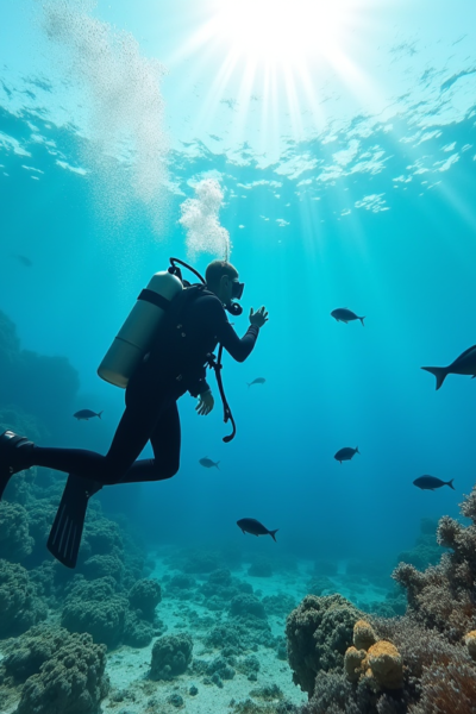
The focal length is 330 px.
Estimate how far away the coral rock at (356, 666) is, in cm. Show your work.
Edge pixels: (354, 647), (352, 681)
Real size ≈ 30.1 cm
Apparent size = √((354 − 352)² + (681 − 647)²) = 34 px
Distance from the camera = focal length × real size ÷ apparent size = 330 × 30.1 ÷ 34 = 292.1 cm
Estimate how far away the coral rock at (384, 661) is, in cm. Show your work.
Edge pixels: (384, 640), (384, 688)
Real size ≈ 35.8 cm
Apparent size = 688 − 640 = 48 px
Distance from the camera = focal length × real size ÷ apparent size = 330 × 35.8 ÷ 48 = 246.1 cm
